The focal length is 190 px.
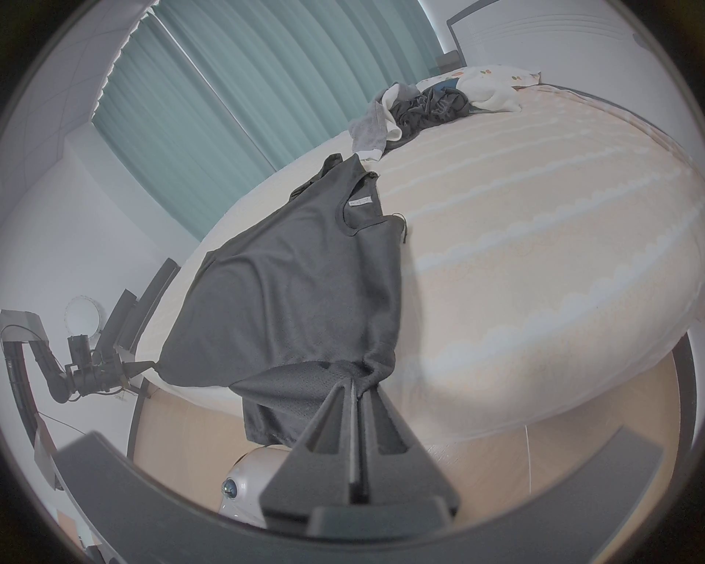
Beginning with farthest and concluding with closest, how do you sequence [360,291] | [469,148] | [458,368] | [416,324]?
[469,148] → [360,291] → [416,324] → [458,368]

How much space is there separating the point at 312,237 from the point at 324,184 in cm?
17.4

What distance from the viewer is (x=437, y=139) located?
1.018ft

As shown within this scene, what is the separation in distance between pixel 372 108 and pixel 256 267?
1.350 feet

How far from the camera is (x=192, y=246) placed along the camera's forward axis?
212.4 centimetres

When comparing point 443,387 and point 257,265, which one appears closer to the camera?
point 443,387

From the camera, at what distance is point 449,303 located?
0.123 metres

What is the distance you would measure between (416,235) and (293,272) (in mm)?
142

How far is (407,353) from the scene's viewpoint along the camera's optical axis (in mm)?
120

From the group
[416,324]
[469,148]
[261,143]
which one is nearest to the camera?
[416,324]

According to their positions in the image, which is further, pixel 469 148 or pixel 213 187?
pixel 213 187

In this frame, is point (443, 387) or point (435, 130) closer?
point (443, 387)

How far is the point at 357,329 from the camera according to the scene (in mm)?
140

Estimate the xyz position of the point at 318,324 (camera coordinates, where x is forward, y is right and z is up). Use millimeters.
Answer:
(156, -28, -35)

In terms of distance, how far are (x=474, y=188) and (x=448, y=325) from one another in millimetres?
165

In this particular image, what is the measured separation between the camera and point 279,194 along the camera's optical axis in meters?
0.614

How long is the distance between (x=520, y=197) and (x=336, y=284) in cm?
20.3

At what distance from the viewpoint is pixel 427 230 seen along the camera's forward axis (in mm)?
176

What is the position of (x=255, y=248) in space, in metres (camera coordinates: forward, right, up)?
(0.336, -0.184, 0.065)

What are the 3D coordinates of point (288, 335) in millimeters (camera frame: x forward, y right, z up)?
(167, -59, -48)

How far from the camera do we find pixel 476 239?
5.57 inches

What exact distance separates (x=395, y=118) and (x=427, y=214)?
1.169 feet

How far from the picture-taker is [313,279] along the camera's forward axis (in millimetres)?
194
